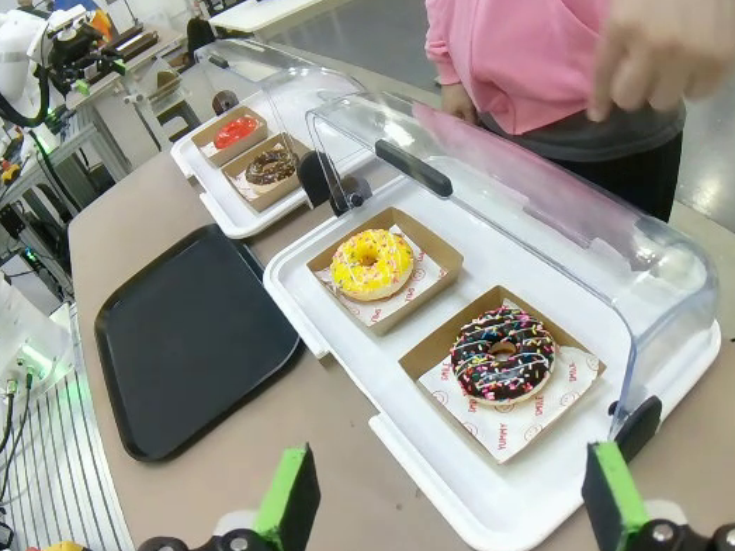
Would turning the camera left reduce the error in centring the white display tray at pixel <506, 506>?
no

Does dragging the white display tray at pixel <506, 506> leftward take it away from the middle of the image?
no

